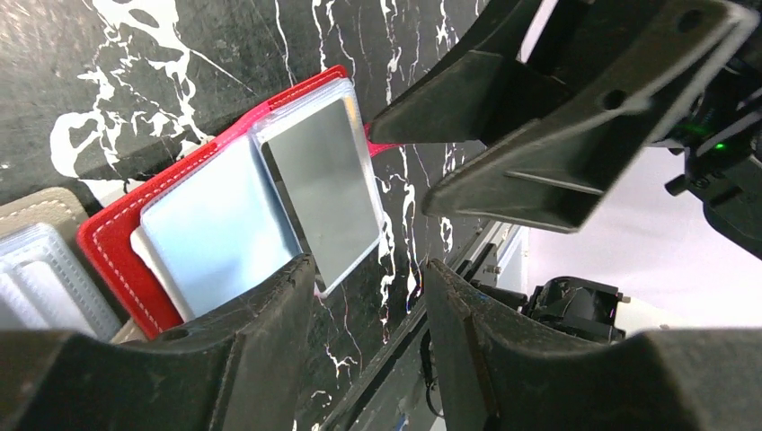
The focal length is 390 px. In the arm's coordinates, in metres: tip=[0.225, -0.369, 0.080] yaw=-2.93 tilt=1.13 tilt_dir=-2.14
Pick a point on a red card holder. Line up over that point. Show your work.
Red card holder: at (104, 233)
Spot straight below the gripper: (283, 248)
Offset right in the picture: about -0.072 m
Offset up in the picture: about 0.021 m
Picture right, in the arm's axes = (cos(yaw), sin(yaw)) = (cos(-2.93), sin(-2.93)) = (-0.978, -0.210)
Picture up, in the arm's axes = (-sin(yaw), cos(yaw)) = (0.210, -0.978)
Move = offset right * picture right + offset up * picture up = -0.072 * (-0.978, -0.210) + 0.021 * (0.210, -0.978) = (0.075, -0.005) m
Target = tip + move = (0.225, -0.369) + (0.075, -0.005) = (0.300, -0.374) m
Length of the move = sqrt(0.075^2 + (-0.005)^2) = 0.075 m
Lined up before the move (within 0.02 m)? 0.075 >= 0.02, so no
